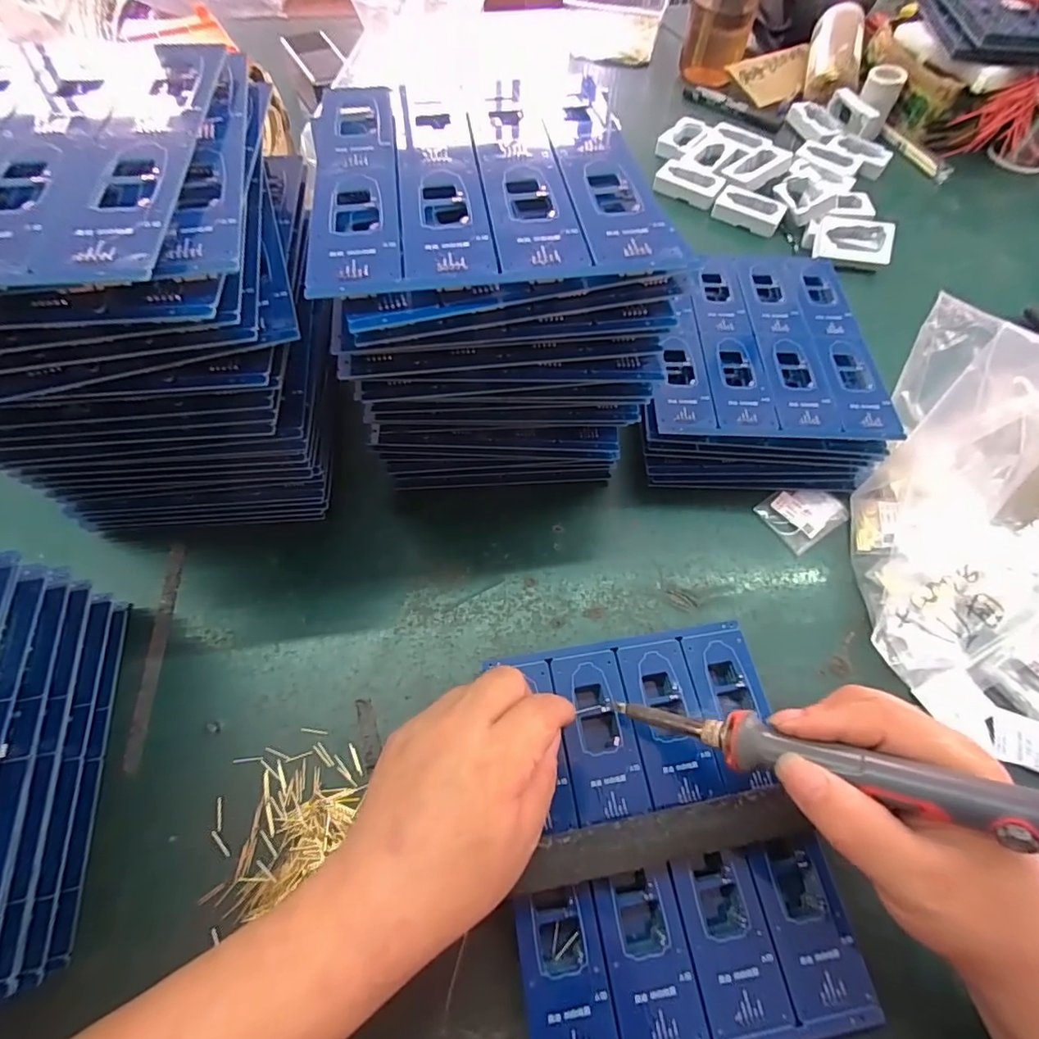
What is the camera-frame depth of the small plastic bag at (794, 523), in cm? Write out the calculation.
Edges: (776, 536), (833, 494)
Real size parallel to the image plane ≈ 5.2 cm
Apparent size = √((833 - 776)² + (536 - 494)²) = 71 px
Focal length ≈ 510 px
Depth = focal length · real size / apparent size = 510 · 5.2 / 71 = 37.4 cm
